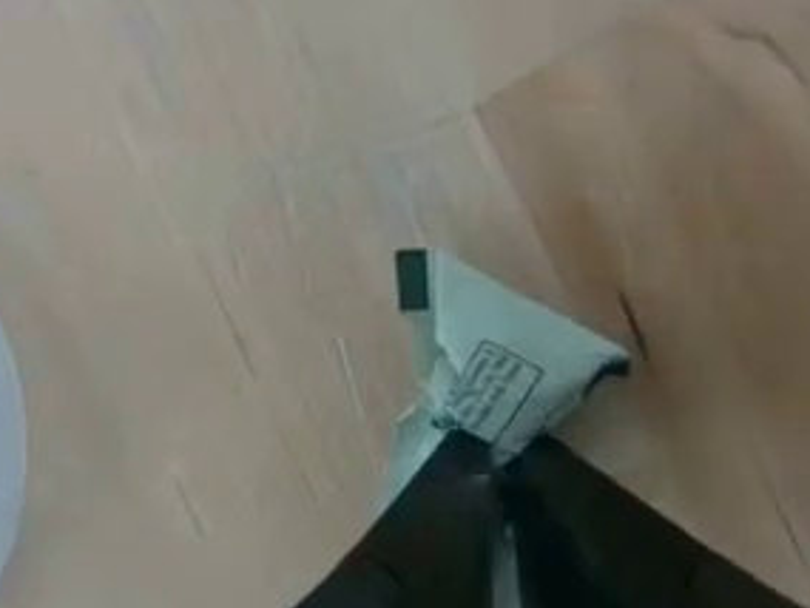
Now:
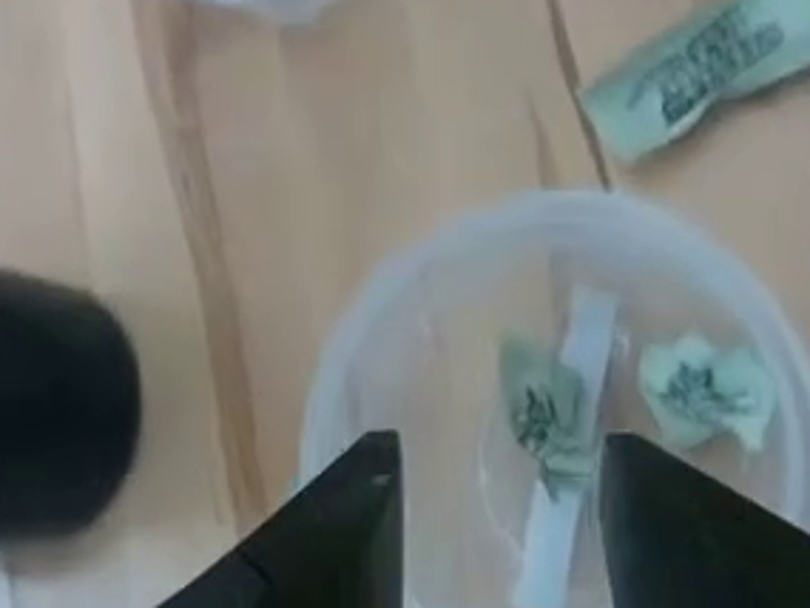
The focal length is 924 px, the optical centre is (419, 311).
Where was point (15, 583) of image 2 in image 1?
out of view
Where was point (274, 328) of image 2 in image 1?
out of view
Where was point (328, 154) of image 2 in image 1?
out of view
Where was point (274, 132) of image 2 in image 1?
out of view
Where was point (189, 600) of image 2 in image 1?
on the gripper
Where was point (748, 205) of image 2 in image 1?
out of view
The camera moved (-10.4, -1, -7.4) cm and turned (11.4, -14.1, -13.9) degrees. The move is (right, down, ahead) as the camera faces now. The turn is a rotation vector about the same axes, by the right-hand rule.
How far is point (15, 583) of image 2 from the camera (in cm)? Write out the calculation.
Same point in image 1: out of view, so can't triangulate
Estimated depth ≈ 30.5 cm
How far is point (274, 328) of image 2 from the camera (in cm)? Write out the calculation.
Same point in image 1: out of view, so can't triangulate
Estimated depth ≈ 27.5 cm
